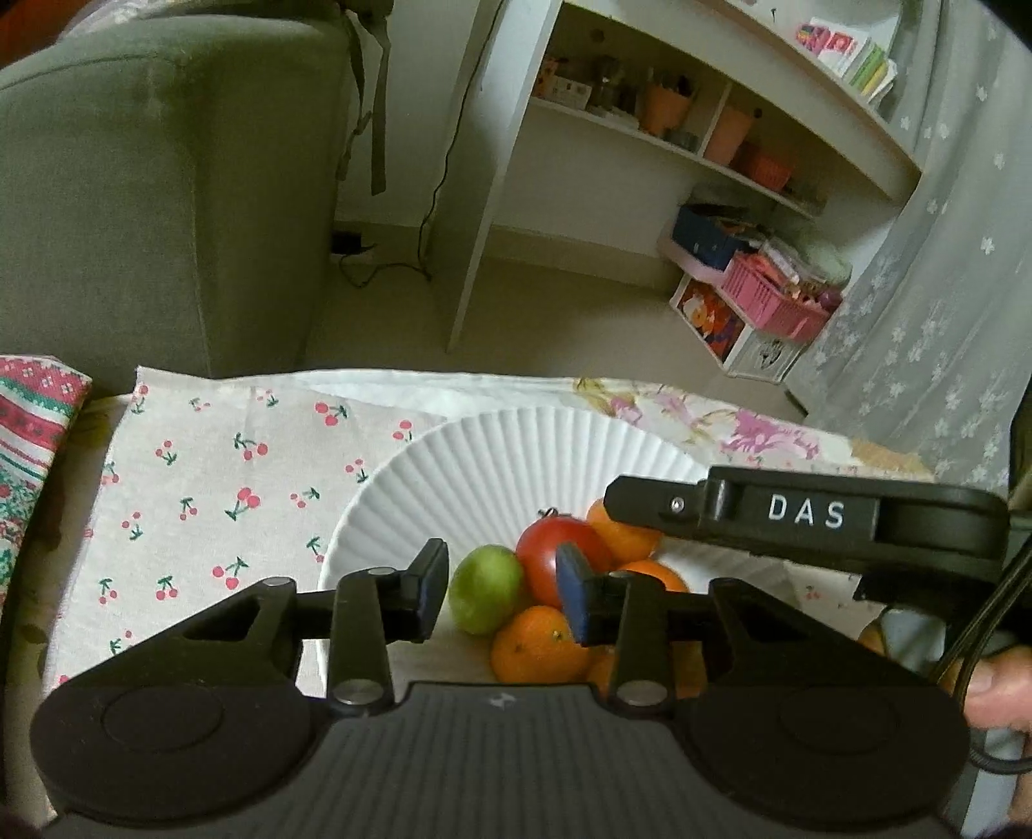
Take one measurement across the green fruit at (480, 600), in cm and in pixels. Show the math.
Physical size ≈ 3.5 cm
Opposite edges: (465, 632), (506, 548)
Apparent size = √((506 − 465)² + (632 − 548)²) = 93 px
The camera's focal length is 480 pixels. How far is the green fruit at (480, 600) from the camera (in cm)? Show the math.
Depth = focal length × physical size / apparent size = 480 × 3.5 / 93 = 18.1 cm
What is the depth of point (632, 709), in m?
0.06
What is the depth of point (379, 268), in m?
0.99
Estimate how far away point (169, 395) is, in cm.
20.7
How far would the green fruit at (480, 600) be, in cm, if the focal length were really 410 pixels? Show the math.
Depth = focal length × physical size / apparent size = 410 × 3.5 / 93 = 15.4 cm
